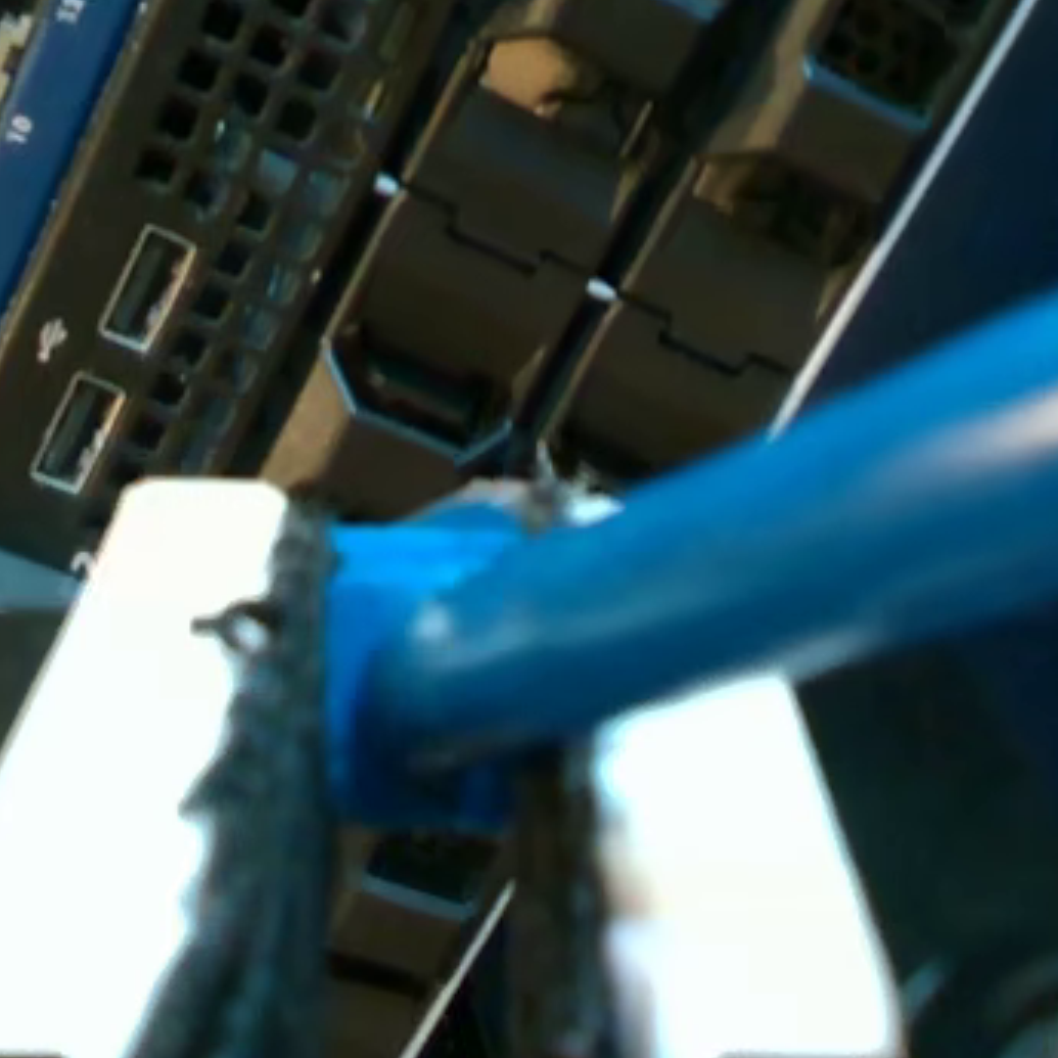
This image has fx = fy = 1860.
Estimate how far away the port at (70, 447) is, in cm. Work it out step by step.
Actual size ~ 1.4 cm
Opposite edges: (52, 485), (103, 383)
Size in pixels = sqrt((103 - 52)**2 + (485 - 383)**2) = 114 px
Depth = focal length * actual size / size in pixels = 1860 * 1.4 / 114 = 22.8 cm
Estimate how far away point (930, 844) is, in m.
0.078
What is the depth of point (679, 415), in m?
0.228
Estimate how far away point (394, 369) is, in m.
0.224
